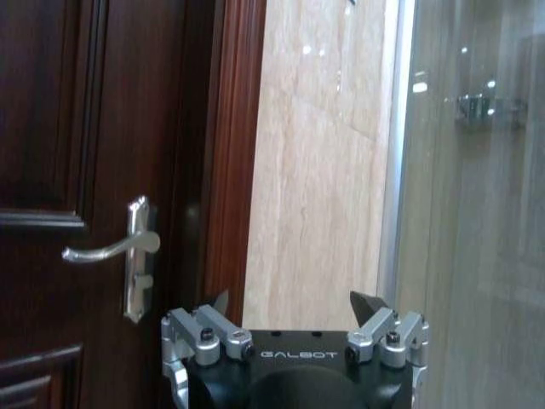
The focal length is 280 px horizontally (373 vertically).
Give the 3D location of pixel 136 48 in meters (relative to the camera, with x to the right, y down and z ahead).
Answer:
(-0.213, -0.182, 0.424)

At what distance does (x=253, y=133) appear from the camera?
431mm

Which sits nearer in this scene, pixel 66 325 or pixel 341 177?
pixel 66 325

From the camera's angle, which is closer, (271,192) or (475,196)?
(271,192)

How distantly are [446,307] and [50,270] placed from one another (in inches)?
31.45

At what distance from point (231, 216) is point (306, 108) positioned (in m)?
0.233

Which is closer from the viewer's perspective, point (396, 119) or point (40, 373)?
point (40, 373)

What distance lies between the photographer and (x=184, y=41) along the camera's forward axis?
461 mm

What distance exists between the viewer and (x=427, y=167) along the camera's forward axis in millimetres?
737

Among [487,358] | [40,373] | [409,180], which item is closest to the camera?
[40,373]

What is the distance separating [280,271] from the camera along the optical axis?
1.701 feet

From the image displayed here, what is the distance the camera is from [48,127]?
367mm

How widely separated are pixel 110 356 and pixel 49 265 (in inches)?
5.34

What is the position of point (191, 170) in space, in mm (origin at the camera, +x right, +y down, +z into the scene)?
(-132, -43, 435)

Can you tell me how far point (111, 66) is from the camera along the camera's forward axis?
40.5 centimetres

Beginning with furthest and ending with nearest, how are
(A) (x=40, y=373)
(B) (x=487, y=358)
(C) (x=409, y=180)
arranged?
(C) (x=409, y=180) > (B) (x=487, y=358) > (A) (x=40, y=373)

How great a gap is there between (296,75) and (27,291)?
0.476 meters

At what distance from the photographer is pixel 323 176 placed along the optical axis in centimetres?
58.4

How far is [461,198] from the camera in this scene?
0.677m

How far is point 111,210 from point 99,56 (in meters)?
0.167

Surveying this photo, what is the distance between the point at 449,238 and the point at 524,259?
14.2cm

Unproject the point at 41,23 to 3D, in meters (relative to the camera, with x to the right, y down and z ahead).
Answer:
(-0.301, -0.177, 0.357)

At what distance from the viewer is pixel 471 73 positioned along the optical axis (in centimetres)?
68.0
